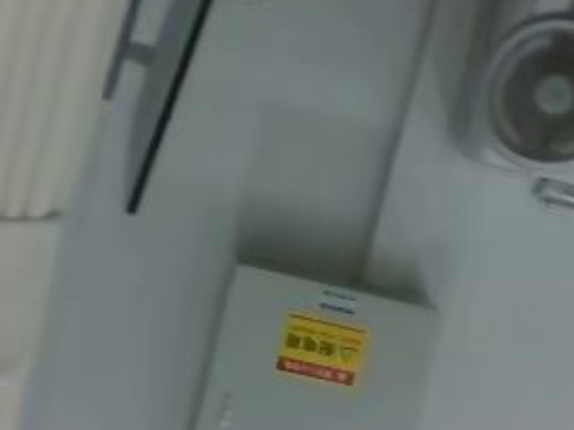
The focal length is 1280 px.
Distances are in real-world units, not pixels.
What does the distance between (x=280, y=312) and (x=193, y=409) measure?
34.0cm

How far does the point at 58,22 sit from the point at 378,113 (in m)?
2.54

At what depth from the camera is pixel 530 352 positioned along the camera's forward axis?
3.30 m

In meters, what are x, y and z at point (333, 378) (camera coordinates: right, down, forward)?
(0.119, 0.417, 3.282)

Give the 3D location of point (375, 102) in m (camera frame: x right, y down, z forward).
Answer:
(0.220, -0.279, 3.226)

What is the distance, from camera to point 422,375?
3.29 meters

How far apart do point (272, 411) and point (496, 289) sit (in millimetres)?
650

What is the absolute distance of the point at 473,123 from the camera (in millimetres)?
3243

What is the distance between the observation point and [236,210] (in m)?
3.24

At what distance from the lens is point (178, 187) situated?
323.2 cm

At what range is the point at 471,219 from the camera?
326.4 cm

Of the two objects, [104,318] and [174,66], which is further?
[104,318]

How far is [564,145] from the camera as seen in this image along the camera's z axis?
2.91 meters

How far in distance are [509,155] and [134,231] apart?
0.95m

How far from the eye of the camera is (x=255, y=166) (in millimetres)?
3233

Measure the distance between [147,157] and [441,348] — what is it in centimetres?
180.5

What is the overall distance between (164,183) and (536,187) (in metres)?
0.93

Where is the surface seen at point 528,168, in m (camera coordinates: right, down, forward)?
(0.544, -0.104, 2.950)

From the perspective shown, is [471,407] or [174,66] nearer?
[174,66]

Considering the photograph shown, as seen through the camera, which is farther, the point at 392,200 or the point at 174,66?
the point at 392,200

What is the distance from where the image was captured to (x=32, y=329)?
794 mm
